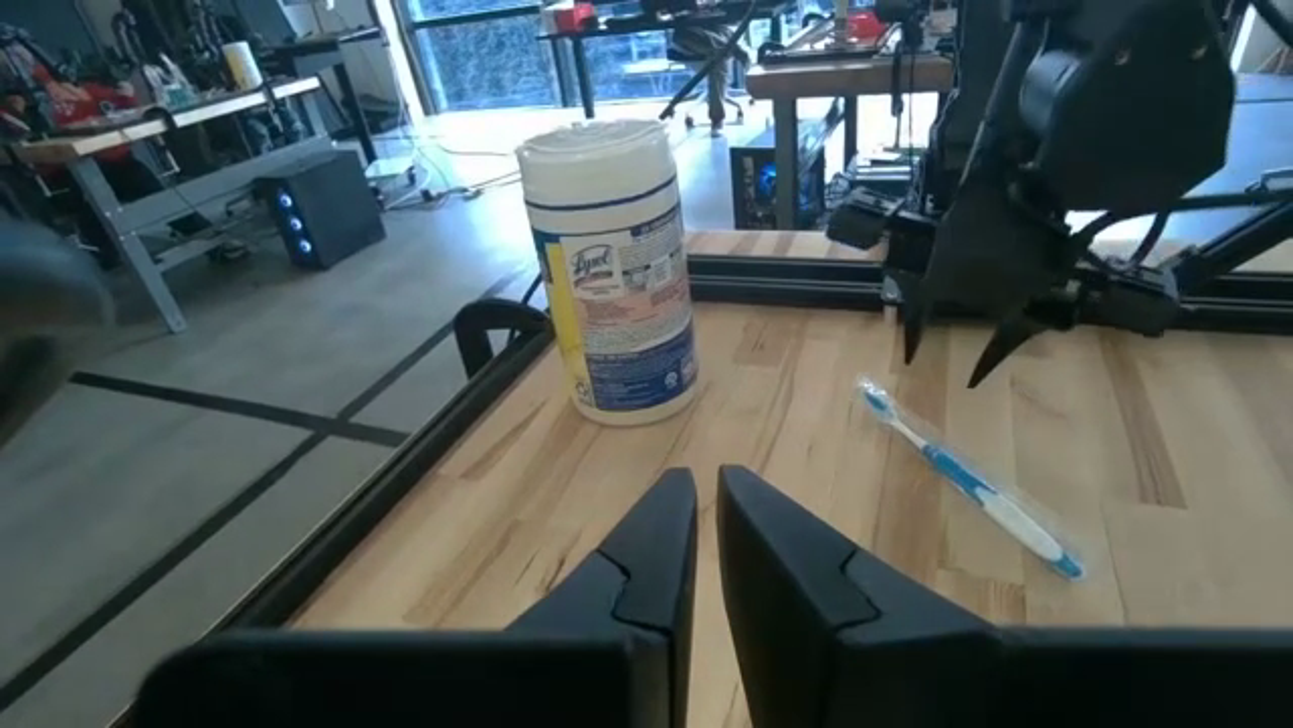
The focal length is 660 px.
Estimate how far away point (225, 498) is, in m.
1.889
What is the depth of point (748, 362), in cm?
56.6
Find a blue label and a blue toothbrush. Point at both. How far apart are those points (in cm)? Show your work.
Blue label: at (643, 377), depth: about 48.4 cm
Blue toothbrush: at (995, 502), depth: about 38.8 cm
Gap across the image: about 22.3 cm
Depth gap = 48.4 - 38.8 = 9.6 cm
Distance = sqrt(gap across the image^2 + depth gap^2) = sqrt(22.3^2 + 9.6^2) = 24.3 cm
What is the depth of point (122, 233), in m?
2.699
